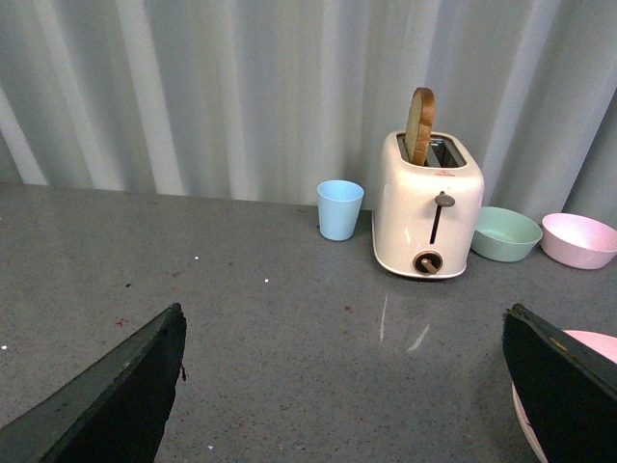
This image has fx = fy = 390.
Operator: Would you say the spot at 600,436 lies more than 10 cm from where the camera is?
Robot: No
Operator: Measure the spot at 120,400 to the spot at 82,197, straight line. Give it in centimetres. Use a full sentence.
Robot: The estimated distance from the spot at 82,197 to the spot at 120,400 is 83.8 cm.
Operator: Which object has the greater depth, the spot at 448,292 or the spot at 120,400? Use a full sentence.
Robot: Of the two, the spot at 448,292 and the spot at 120,400, the farther is the spot at 448,292.
